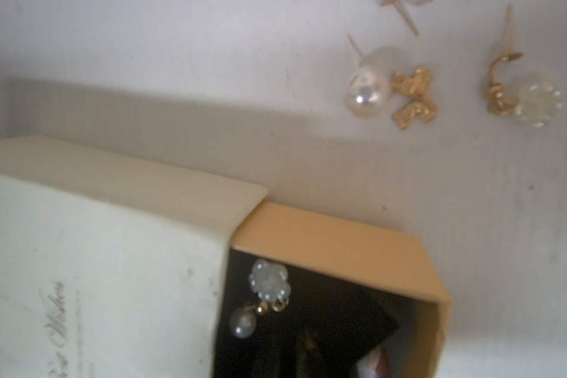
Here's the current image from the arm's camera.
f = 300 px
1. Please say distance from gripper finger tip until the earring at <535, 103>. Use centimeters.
Roughly 10.1 cm.
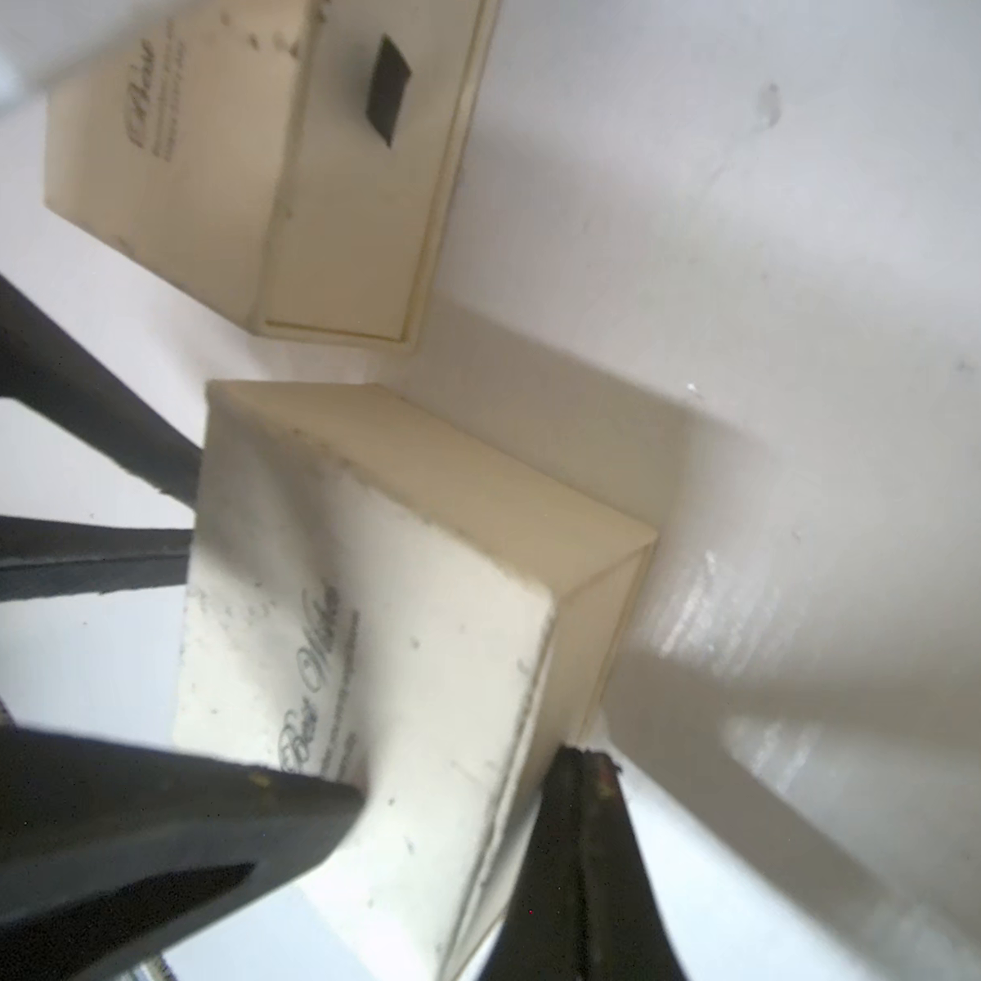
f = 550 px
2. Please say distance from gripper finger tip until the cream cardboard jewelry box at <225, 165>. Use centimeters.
Roughly 11.6 cm.
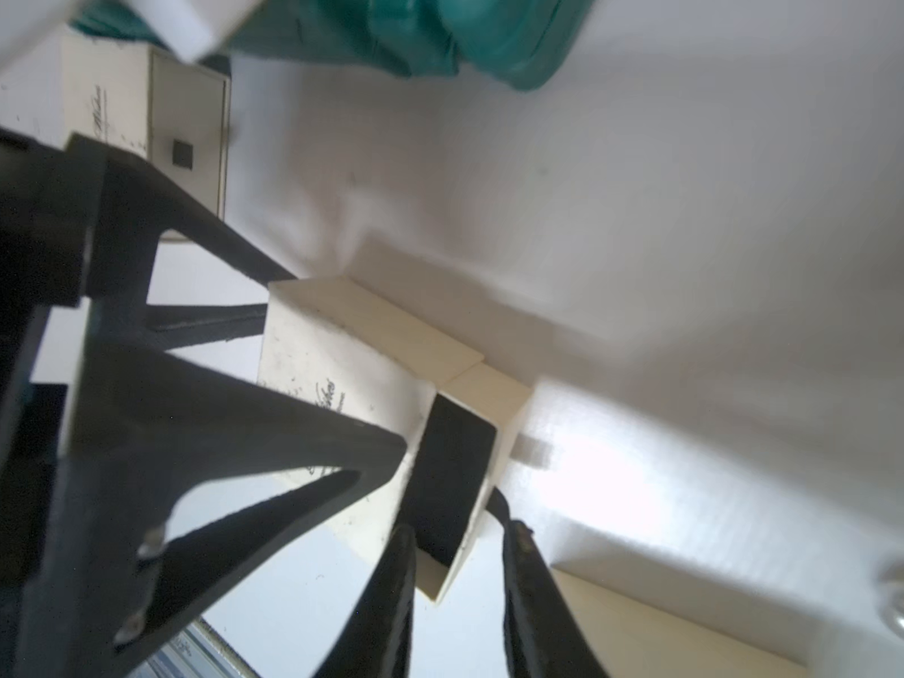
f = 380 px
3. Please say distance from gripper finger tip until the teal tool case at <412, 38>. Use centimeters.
Roughly 12.4 cm.
